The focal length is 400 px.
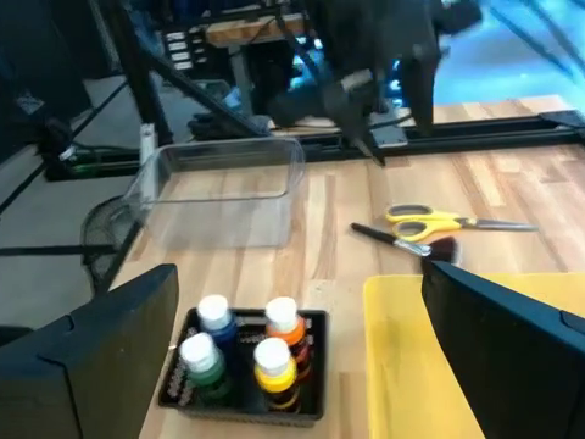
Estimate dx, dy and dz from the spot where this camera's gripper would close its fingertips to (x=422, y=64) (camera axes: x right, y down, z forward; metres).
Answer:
(0.102, -0.147, 0.223)

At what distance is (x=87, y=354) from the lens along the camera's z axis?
0.200 feet

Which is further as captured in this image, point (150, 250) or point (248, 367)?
point (150, 250)

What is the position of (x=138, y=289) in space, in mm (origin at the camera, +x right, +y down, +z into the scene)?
(-33, 15, 85)

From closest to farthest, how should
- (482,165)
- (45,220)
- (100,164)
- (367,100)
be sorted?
(367,100), (482,165), (100,164), (45,220)

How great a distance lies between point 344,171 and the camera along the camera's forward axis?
0.700 metres

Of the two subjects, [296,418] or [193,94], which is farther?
[193,94]

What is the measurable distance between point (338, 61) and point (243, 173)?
427 millimetres

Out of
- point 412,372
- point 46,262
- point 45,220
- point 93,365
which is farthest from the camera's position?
point 45,220

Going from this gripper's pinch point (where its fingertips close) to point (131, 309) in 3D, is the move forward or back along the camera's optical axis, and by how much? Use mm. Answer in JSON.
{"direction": "back", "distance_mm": 34}

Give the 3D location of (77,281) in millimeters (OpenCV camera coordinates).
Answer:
(-985, 281, 1769)

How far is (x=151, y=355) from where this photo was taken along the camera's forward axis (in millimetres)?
86

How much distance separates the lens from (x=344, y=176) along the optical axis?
27.06 inches

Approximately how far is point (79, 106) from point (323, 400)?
11.929 ft

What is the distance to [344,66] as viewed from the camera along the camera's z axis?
1.074ft

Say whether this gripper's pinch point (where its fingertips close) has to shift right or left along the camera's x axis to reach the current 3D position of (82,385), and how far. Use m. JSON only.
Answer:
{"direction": "left", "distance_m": 0.038}

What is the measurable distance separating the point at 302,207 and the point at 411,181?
0.183 m

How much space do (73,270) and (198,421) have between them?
1715 mm

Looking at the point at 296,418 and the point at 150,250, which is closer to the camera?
the point at 296,418

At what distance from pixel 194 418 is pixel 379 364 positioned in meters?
0.199

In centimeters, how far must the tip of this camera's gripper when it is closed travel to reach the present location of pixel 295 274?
42.5

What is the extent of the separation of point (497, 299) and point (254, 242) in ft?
1.634

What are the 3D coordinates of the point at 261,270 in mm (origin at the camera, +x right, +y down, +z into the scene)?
(-43, 69, 544)

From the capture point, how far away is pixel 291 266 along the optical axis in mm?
544

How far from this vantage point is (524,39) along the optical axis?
320.8cm

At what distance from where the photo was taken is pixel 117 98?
3.494 metres

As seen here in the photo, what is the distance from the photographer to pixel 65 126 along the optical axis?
2.562 ft
